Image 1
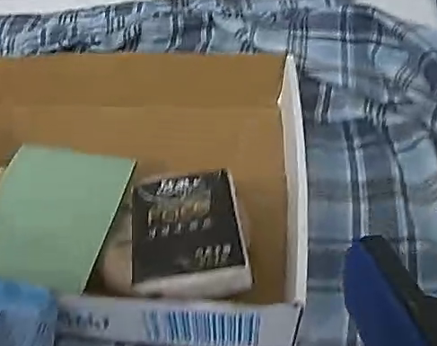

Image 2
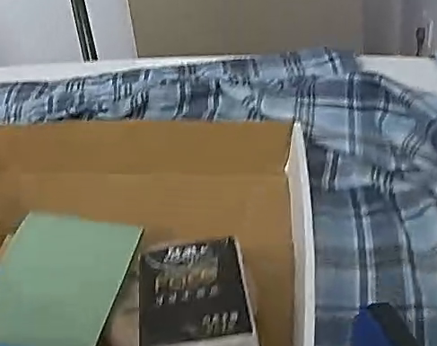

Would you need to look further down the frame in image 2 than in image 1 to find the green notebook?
yes
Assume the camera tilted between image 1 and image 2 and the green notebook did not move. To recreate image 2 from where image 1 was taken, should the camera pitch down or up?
up
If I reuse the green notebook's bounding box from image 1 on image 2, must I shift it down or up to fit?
down
